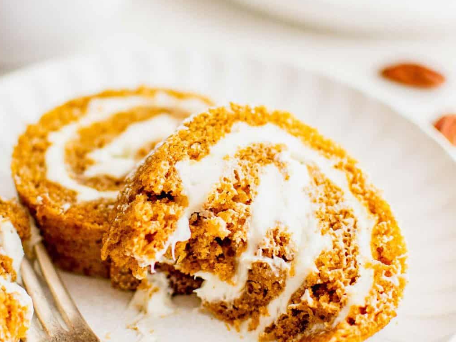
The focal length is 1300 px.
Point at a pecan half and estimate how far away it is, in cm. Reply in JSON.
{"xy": [412, 74], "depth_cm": 53.1}
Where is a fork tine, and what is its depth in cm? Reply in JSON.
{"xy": [62, 295], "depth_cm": 40.2}
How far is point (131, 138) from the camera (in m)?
0.448
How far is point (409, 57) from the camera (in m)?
0.548
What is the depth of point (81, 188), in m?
0.425
